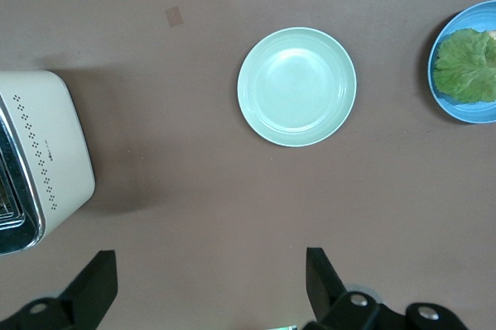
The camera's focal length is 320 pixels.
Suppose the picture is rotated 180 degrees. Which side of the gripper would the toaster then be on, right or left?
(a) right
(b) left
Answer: a
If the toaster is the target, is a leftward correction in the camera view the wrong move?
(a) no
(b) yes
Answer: a
